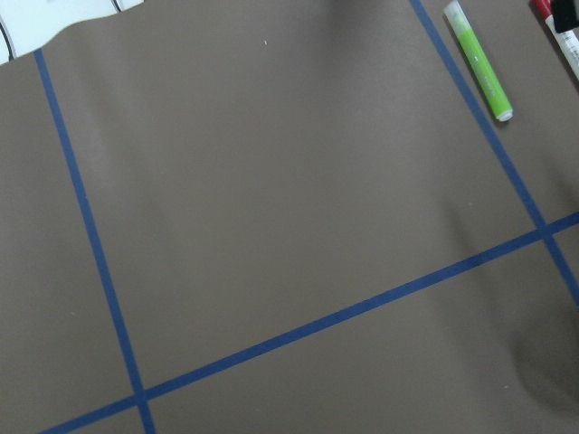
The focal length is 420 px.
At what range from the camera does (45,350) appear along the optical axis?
1.344 ft

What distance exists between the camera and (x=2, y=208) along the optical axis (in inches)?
17.38

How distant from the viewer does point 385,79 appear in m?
0.430

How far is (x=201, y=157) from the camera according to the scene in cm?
43.2

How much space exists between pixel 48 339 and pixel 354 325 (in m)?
0.298

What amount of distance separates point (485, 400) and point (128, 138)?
16.78 inches

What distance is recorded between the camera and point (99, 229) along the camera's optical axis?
0.428 m

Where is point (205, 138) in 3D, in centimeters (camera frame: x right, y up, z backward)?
(-8.7, 8.3, -43.6)

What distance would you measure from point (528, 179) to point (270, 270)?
0.854 feet

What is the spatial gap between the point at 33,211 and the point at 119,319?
150mm

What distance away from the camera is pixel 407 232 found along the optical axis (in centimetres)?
40.0

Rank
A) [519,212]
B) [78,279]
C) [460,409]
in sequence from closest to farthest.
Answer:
[460,409] → [519,212] → [78,279]

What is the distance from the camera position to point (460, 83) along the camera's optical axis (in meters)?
0.422

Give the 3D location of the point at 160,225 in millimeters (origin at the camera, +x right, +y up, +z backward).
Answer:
(-130, -7, -423)

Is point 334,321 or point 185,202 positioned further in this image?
point 185,202

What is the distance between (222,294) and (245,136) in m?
0.161

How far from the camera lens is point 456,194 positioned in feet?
1.319

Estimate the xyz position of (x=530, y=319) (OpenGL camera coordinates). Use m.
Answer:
(0.216, -0.091, -0.376)

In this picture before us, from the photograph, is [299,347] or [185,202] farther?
[185,202]

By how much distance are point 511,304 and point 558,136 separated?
0.556ft

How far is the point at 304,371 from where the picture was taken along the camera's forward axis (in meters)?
0.385

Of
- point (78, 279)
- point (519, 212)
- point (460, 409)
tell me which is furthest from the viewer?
point (78, 279)

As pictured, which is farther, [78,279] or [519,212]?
[78,279]
